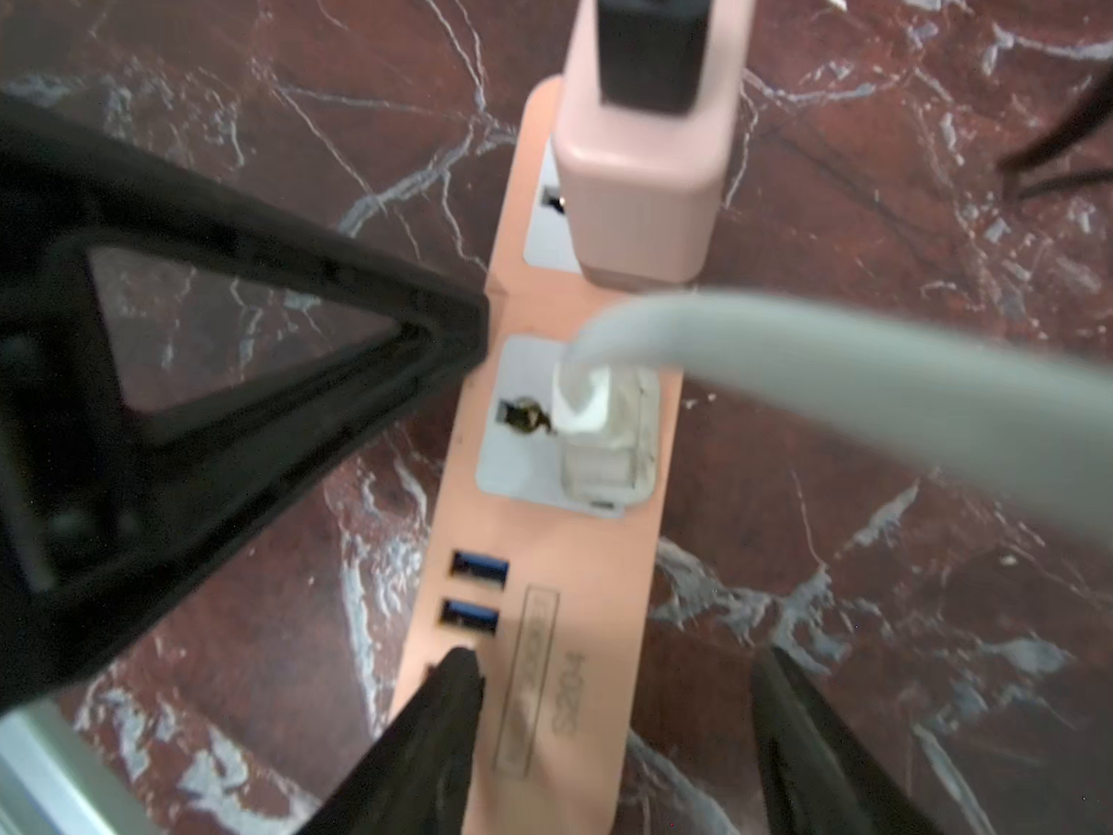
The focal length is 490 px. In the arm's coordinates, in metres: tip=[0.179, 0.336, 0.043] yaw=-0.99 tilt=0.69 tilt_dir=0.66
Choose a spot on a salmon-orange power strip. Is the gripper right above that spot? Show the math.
Salmon-orange power strip: at (569, 569)
Going straight down, the gripper lands at: (617, 668)
Offset right in the image ≈ -0.010 m
Offset up in the image ≈ 0.017 m
Image right, in the arm's axes = (cos(yaw), sin(yaw)) = (cos(-0.99), sin(-0.99)) = (0.549, -0.836)
Image up, in the arm's axes = (-sin(yaw), cos(yaw)) = (0.836, 0.549)
Move = offset right × image right + offset up × image up = -0.010 × (0.549, -0.836) + 0.017 × (0.836, 0.549) = (0.009, 0.018) m
Target = tip + move = (0.179, 0.336) + (0.009, 0.018) = (0.188, 0.354) m
Distance to move = √(0.009² + 0.018²) = 0.02012 m
Lined up (within 0.02 m)? 0.02012 ≥ 0.02, so no
